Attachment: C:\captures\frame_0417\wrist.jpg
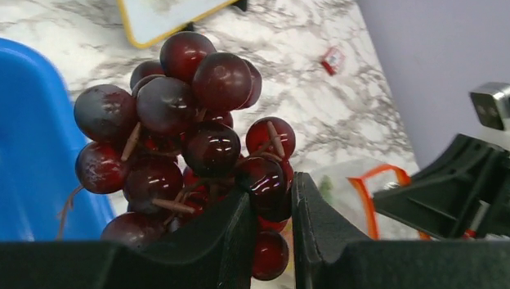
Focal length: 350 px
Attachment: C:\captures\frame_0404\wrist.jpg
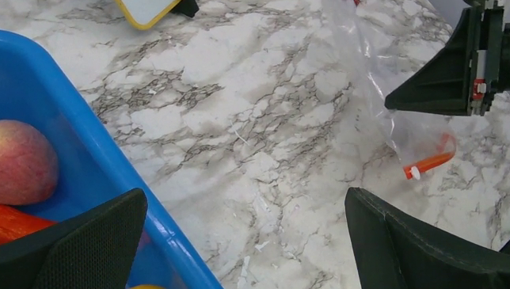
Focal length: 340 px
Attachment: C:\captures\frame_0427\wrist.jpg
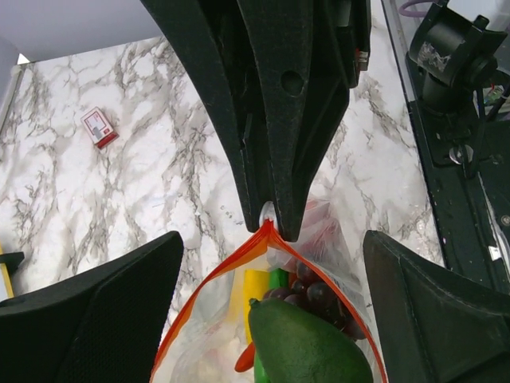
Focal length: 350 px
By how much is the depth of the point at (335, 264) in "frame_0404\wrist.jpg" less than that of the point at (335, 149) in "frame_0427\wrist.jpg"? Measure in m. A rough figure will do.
0.09
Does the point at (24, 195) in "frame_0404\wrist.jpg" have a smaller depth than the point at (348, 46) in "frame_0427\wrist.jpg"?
no
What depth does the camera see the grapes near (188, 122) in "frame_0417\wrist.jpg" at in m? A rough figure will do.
0.13
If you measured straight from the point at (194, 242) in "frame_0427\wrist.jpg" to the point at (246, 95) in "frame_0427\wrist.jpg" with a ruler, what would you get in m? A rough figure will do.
0.37
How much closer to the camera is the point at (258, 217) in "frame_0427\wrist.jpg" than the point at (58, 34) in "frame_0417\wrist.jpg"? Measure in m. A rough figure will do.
0.28
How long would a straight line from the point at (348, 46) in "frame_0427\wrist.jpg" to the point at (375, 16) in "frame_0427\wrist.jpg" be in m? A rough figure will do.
0.51
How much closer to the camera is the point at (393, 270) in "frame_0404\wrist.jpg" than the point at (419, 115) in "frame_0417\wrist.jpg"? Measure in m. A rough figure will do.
0.74
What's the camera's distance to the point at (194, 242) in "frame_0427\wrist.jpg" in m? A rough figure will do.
0.48
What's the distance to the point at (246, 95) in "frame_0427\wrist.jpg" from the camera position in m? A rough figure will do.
0.13
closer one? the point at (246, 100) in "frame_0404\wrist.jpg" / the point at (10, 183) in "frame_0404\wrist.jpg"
point at (10, 183) in "frame_0404\wrist.jpg"
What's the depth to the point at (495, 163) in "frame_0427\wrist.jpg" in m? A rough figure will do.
0.40
